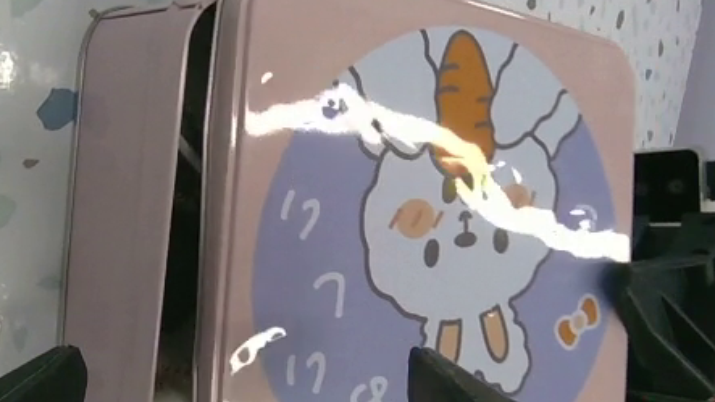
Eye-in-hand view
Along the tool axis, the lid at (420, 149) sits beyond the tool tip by 0.083 metres.
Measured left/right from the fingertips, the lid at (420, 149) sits 0.055 metres to the right.
